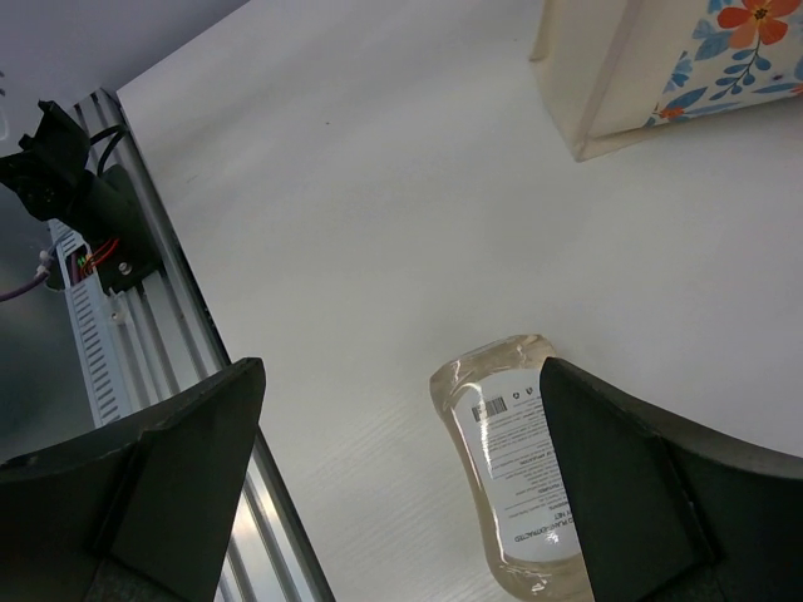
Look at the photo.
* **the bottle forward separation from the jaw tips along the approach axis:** 3.2 inches
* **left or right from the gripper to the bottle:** right
